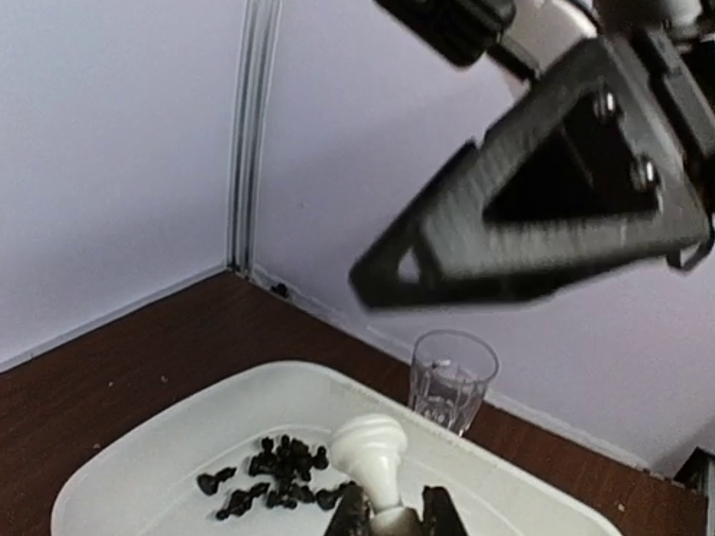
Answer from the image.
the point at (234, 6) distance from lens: 57.6 centimetres
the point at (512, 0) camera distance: 14.4 centimetres
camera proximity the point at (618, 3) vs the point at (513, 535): the point at (618, 3)
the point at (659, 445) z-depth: 48.3 centimetres
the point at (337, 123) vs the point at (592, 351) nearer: the point at (592, 351)
